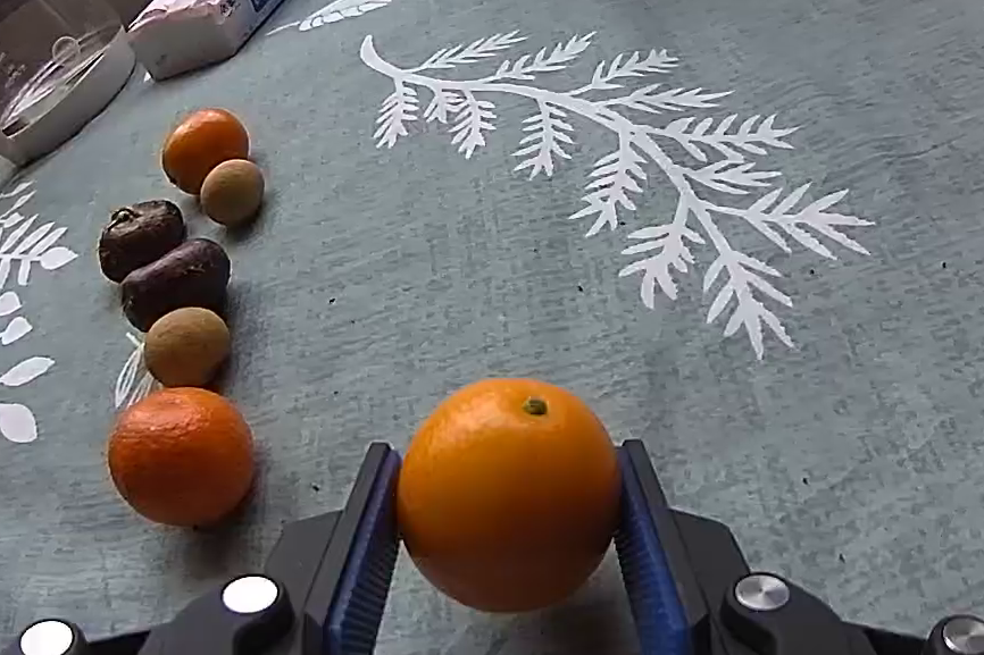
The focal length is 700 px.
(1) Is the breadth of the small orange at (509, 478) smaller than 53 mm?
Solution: Yes.
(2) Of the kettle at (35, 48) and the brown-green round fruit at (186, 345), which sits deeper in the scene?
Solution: The kettle.
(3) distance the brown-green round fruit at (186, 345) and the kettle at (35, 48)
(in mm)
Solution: ~444 mm.
